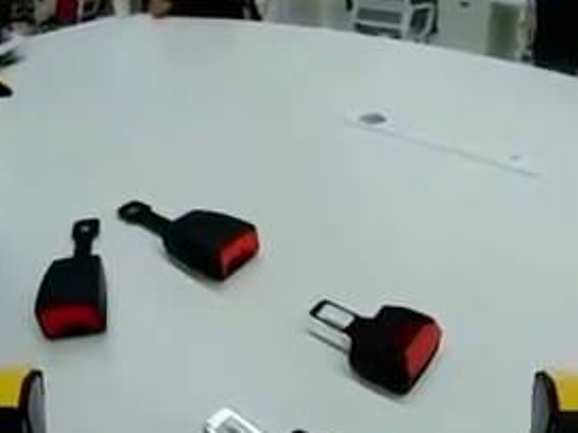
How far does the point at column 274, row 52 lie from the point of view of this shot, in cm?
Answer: Looks like 112.0 centimetres.
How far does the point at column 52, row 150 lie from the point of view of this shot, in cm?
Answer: Looks like 59.7 centimetres.
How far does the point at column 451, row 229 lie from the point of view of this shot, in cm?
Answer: Looks like 41.8 centimetres.
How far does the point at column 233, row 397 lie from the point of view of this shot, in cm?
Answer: Looks like 26.3 centimetres.
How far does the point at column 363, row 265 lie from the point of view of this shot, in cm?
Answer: Looks like 37.6 centimetres.
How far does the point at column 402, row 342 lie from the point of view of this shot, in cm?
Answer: Looks like 26.5 centimetres.
